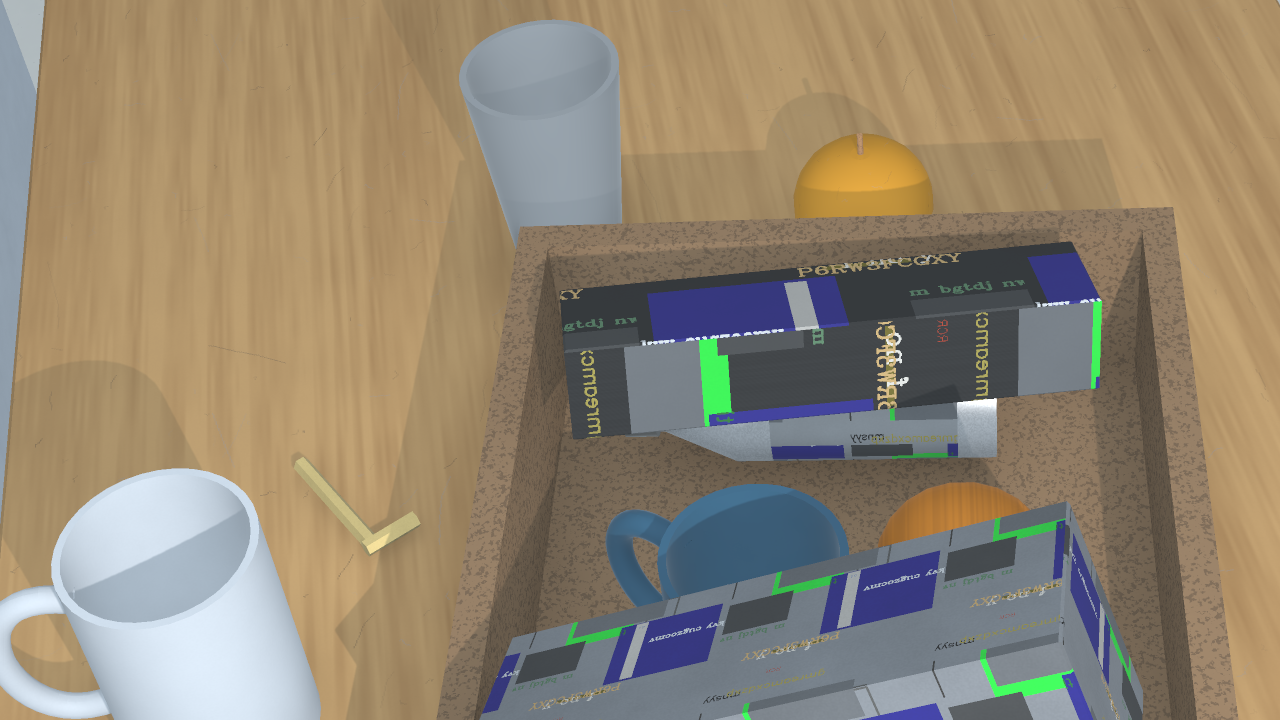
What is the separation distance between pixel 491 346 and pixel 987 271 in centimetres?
23.9

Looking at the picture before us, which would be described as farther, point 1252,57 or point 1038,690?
point 1252,57

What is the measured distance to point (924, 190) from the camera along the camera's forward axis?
977mm

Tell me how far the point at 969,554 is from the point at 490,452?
0.22 m

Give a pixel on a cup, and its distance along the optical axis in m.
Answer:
[554,147], 0.955 m

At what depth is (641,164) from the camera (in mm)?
1071

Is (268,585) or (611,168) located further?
(611,168)

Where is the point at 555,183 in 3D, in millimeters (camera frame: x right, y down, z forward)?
(-36, -75, 971)

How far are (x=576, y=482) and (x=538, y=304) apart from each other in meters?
0.08

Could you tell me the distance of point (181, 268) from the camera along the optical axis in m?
1.05

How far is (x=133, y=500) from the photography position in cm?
82.3

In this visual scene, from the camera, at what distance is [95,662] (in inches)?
31.39

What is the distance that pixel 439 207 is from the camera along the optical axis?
1.06m

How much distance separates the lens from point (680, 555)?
0.80 metres

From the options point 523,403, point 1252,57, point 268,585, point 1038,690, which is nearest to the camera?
point 1038,690

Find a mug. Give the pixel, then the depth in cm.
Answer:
(158,574), 85.1 cm

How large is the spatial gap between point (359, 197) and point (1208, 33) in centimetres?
41.0

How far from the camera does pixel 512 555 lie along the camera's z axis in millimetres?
836

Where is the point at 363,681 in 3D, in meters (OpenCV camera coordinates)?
(-0.105, 0.122, 0.874)
